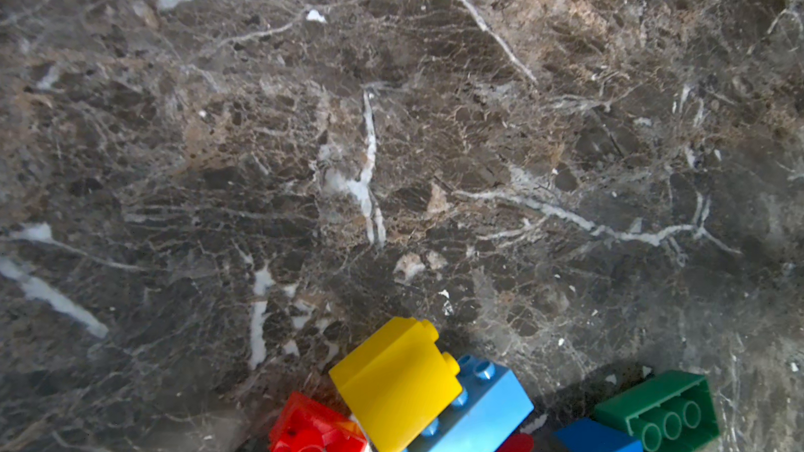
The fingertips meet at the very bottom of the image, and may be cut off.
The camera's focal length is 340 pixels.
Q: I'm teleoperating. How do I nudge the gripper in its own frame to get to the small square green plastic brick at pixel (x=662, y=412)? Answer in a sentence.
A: It's 143 mm to the right, 64 mm down and 65 mm forward in the gripper's frame.
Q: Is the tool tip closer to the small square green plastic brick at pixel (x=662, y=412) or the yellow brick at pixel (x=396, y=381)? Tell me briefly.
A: It's the yellow brick that's closer.
